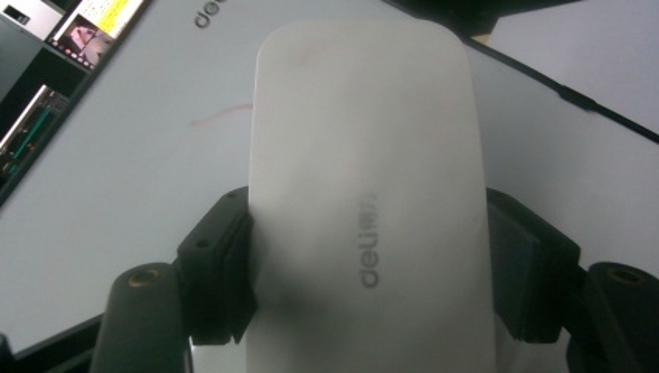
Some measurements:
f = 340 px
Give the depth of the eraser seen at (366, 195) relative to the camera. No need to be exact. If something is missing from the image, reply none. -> 86 mm.
